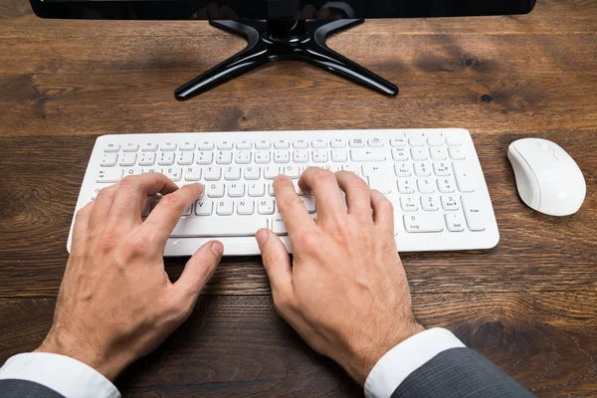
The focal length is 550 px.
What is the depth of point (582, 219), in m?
0.516
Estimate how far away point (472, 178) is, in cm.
51.9
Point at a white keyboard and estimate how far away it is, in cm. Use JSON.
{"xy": [259, 158], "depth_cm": 52.9}
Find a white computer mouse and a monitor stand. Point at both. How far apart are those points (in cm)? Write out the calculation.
White computer mouse: at (546, 176), depth ≈ 50.9 cm
Monitor stand: at (286, 49), depth ≈ 66.5 cm
Difference in the image plane ≈ 29.5 cm
Depth difference = 66.5 - 50.9 = 15.6 cm
Straight-line distance = √(difference in the image plane² + depth difference²) = √(29.5² + 15.6²) = 33.4 cm
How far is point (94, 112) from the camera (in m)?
0.610
